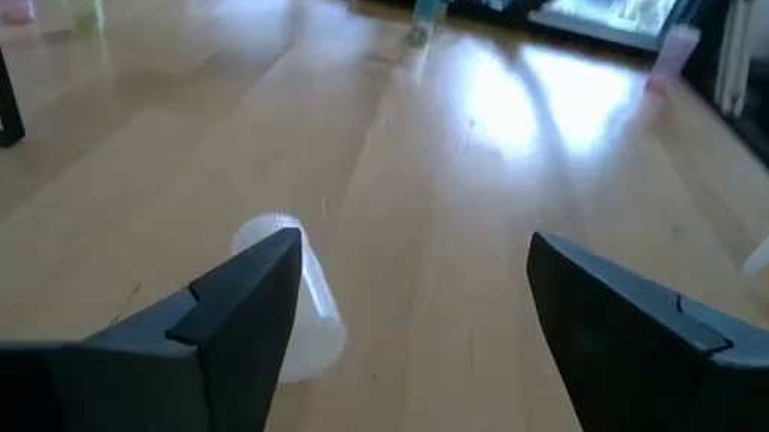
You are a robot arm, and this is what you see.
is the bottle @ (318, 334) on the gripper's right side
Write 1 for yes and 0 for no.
0
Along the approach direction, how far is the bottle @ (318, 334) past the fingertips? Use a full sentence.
The remaining forward travel before the fingers are even with the bottle @ (318, 334) is 5.2 centimetres.
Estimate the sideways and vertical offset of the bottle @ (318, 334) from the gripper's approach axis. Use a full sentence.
To center the bottle @ (318, 334) on the tool axis, the gripper moves 3.1 centimetres left and 6.4 centimetres down.
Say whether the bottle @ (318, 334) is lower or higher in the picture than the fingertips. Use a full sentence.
The bottle @ (318, 334) is lower in the picture.
